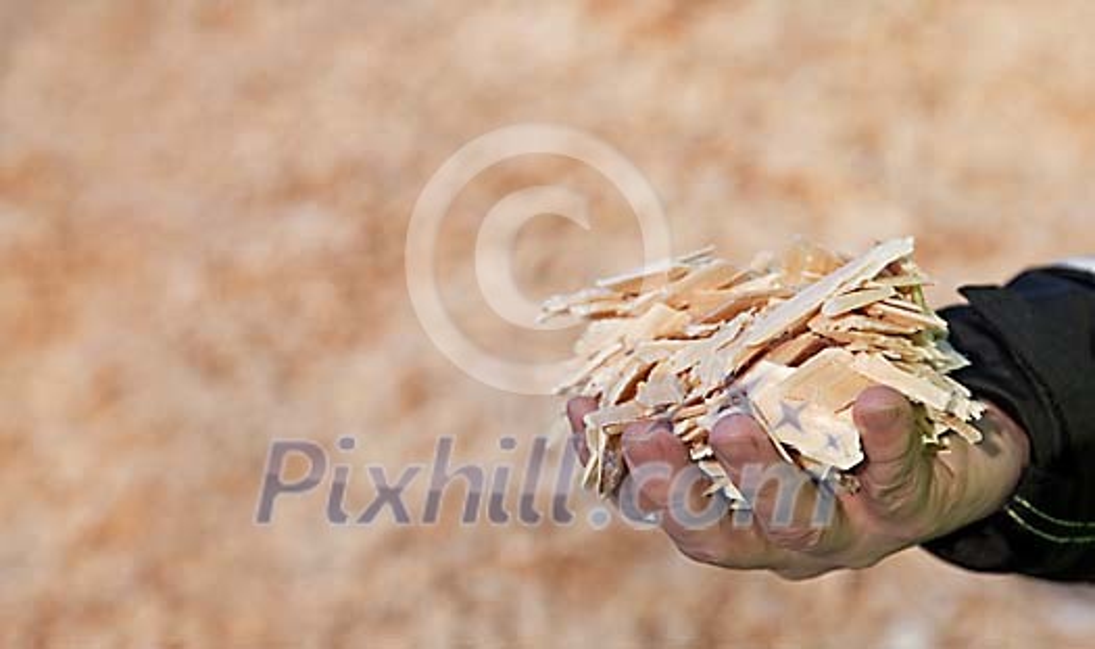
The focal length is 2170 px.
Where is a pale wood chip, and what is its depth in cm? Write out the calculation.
Position in the image: (826, 291)
Edge pixels: (747, 339), (910, 238)
Size in pixels = sqrt((910 - 747)^2 + (339 - 238)^2) = 192 px
True size: about 7.1 cm
Depth = focal length * true size / size in pixels = 2170 * 7.1 / 192 = 80.2 cm
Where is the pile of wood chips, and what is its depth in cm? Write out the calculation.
Position in the image: (764, 355)
Edge pixels: (560, 389), (956, 351)
Size in pixels = sqrt((956 - 560)^2 + (389 - 351)^2) = 398 px
True size: about 14.8 cm
Depth = focal length * true size / size in pixels = 2170 * 14.8 / 398 = 80.7 cm
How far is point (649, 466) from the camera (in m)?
0.794
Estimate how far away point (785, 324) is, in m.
0.803
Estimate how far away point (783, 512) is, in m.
0.772
